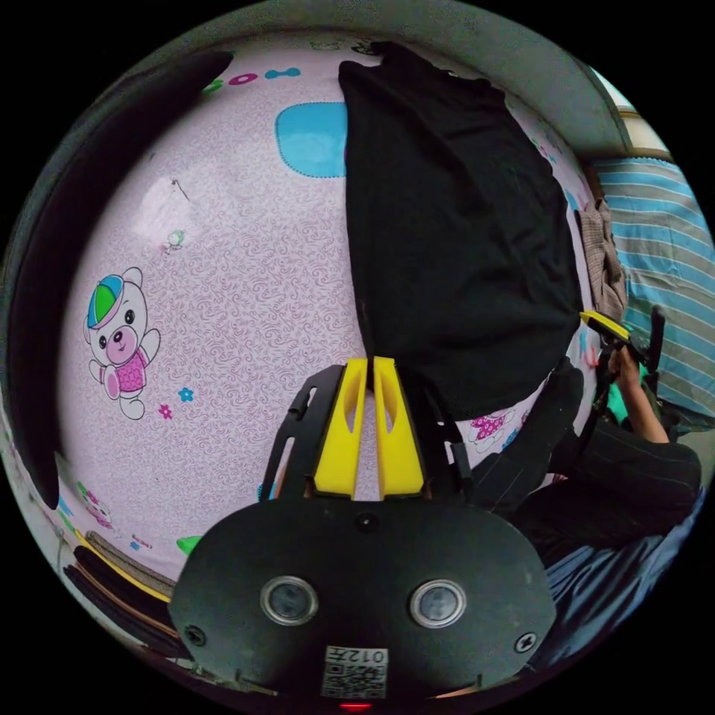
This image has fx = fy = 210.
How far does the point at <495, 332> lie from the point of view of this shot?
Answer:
Maybe 7.8 inches.
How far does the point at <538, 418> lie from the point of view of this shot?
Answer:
Maybe 9.9 inches.
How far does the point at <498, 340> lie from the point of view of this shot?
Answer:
Maybe 8.1 inches.
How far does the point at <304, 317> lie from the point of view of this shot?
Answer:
Maybe 6.0 inches.
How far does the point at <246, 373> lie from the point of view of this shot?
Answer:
Maybe 5.8 inches.
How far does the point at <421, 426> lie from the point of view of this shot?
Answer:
Maybe 3.2 inches.
